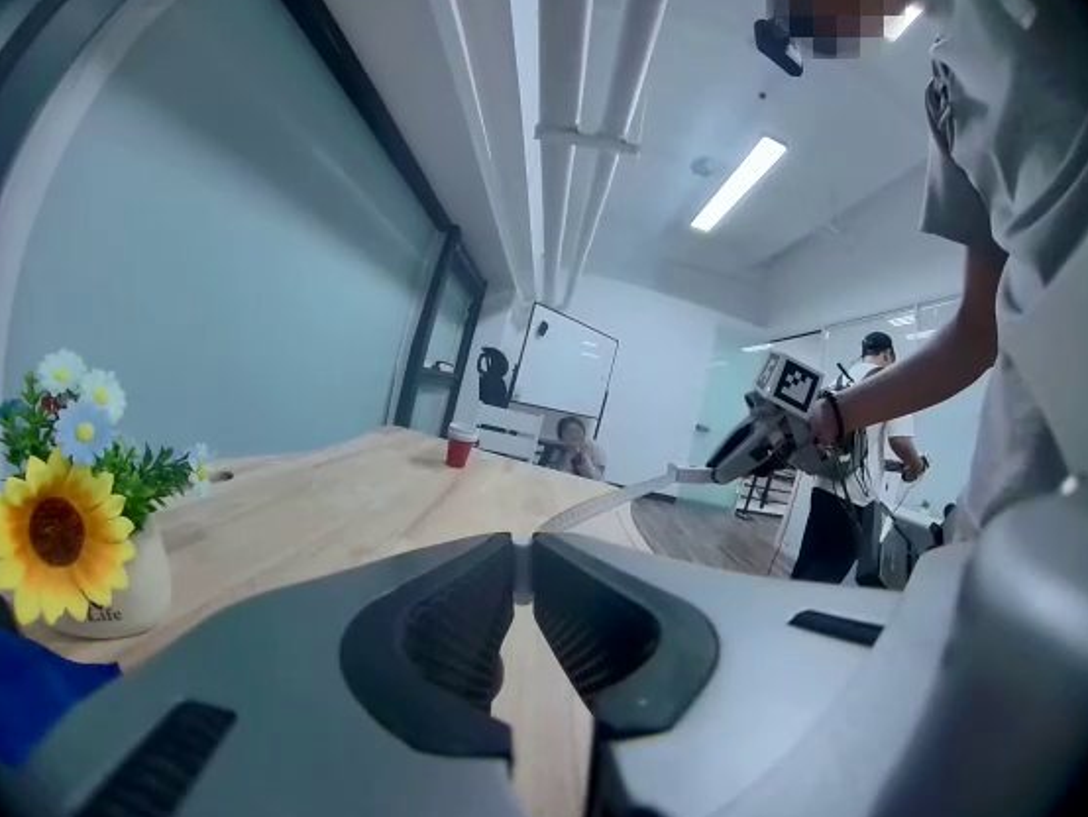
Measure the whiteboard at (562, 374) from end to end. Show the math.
Physical size: about 87.2 cm
Edge pixels: (554, 407), (576, 320)
Size in the image = sqrt((576 - 554)^2 + (407 - 320)^2) = 90 px
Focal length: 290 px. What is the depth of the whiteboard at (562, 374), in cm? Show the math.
Depth = focal length * physical size / size in the image = 290 * 87.2 / 90 = 281.0 cm
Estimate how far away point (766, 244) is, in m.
2.68
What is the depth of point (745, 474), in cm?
32.9
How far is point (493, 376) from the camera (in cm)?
165.2
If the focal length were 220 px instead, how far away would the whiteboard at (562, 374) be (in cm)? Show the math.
Depth = focal length * physical size / size in the image = 220 * 87.2 / 90 = 213.2 cm
